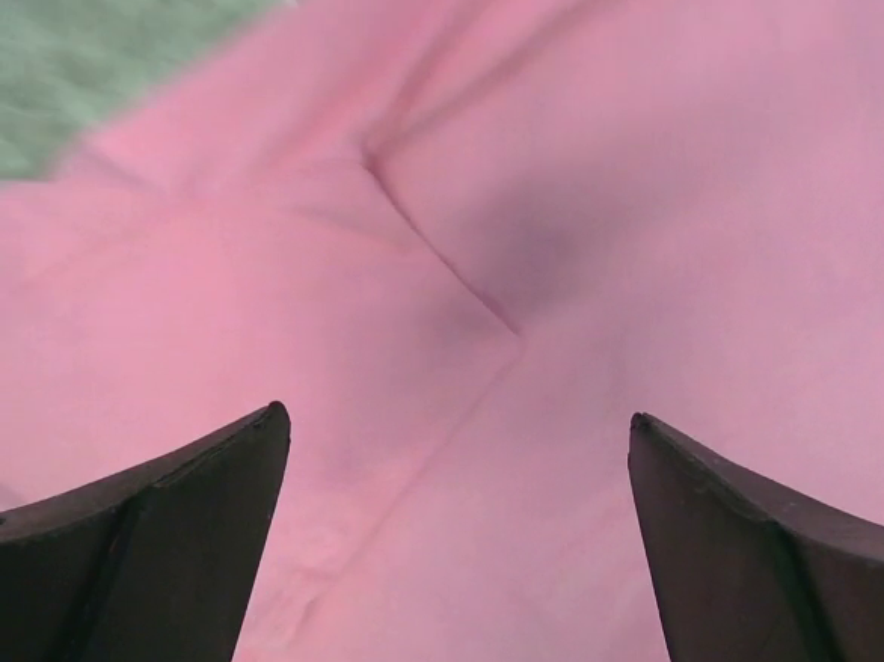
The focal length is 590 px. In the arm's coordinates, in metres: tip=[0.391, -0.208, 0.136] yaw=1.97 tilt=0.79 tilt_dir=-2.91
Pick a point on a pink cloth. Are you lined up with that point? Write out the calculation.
Pink cloth: at (474, 225)
Going straight down, the gripper lands at: (425, 366)
Offset right in the picture ≈ 0.021 m
Offset up in the picture ≈ 0.062 m
Picture right, in the arm's axes = (cos(yaw), sin(yaw)) = (cos(1.97), sin(1.97)) = (-0.389, 0.921)
Picture up, in the arm's axes = (-sin(yaw), cos(yaw)) = (-0.921, -0.389)
Move = offset right × picture right + offset up × picture up = 0.021 × (-0.389, 0.921) + 0.062 × (-0.921, -0.389) = (-0.065, -0.005) m
Target = tip + move = (0.391, -0.208) + (-0.065, -0.005) = (0.326, -0.213) m
Length of the move = √((-0.065)² + (-0.005)²) = 0.065 m
Lined up (within 0.02 m)? 0.065 ≥ 0.02, so no
